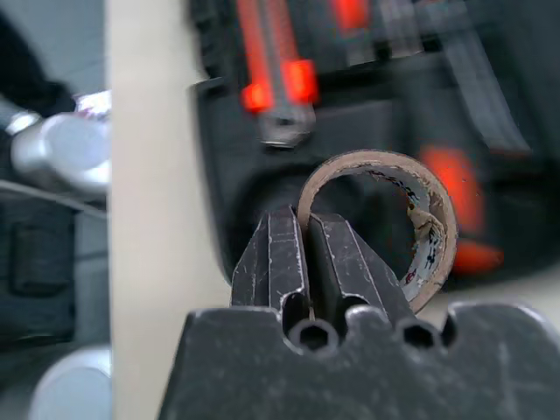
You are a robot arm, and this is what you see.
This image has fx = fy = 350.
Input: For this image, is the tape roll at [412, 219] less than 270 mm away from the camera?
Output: Yes.
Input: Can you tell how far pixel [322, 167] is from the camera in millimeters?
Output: 99
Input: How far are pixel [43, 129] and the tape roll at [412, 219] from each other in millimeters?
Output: 384
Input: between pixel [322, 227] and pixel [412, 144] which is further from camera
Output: pixel [412, 144]
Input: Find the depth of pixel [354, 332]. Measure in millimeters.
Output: 50
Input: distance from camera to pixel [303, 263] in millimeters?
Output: 67
